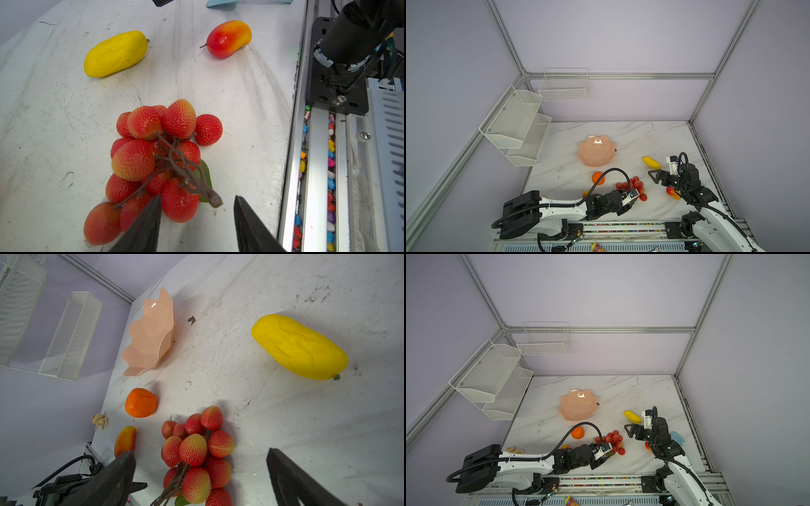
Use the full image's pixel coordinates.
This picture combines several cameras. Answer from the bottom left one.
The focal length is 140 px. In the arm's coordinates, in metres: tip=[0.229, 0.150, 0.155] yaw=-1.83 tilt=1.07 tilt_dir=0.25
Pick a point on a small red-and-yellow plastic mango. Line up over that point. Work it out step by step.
Small red-and-yellow plastic mango: at (125, 440)
Going straight down, the gripper lands at: (267, 448)
Error right in the picture ≈ -0.346 m
Error up in the picture ≈ 0.010 m
Picture right, in the arm's axes = (cos(yaw), sin(yaw)) = (cos(-1.83), sin(-1.83)) = (-0.256, -0.967)
Picture up, in the arm's axes = (-sin(yaw), cos(yaw)) = (0.967, -0.256)
Move = error right × picture right + error up × picture up = -0.346 × (-0.256, -0.967) + 0.010 × (0.967, -0.256) = (0.098, 0.332) m
New position = tip + move = (0.229, 0.150) + (0.098, 0.332) = (0.327, 0.482) m
Length of the move = √(0.098² + 0.332²) = 0.346 m
Lined up to begin with (within 0.02 m)? 0.346 ≥ 0.02, so no
